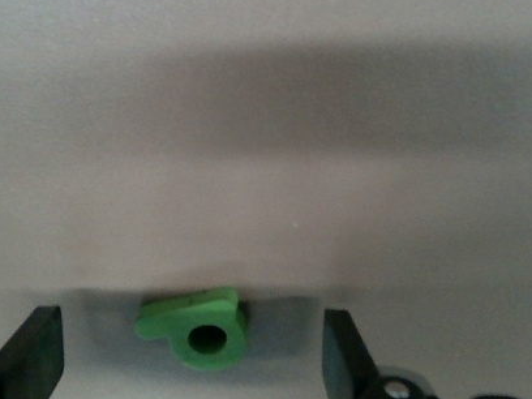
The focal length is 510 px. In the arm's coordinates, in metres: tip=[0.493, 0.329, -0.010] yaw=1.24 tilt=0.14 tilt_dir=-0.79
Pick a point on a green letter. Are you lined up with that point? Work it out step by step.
Green letter: pixel (194, 327)
Spot straight below the gripper: (196, 326)
Offset right in the picture ~ 0.001 m
Offset up in the picture ~ 0.007 m
Picture right, in the arm's axes = (cos(yaw), sin(yaw)) = (cos(1.24), sin(1.24)) = (0.325, 0.946)
Picture up, in the arm's axes = (-sin(yaw), cos(yaw)) = (-0.946, 0.325)
Move = offset right * picture right + offset up * picture up = 0.001 * (0.325, 0.946) + 0.007 * (-0.946, 0.325) = (-0.006, 0.003) m
Goal = tip + move = (0.493, 0.329) + (-0.006, 0.003) = (0.487, 0.332) m
Distance to move = sqrt((-0.006)**2 + 0.003**2) = 0.007 m
Lined up (within 0.02 m)? 0.007 < 0.02, so yes
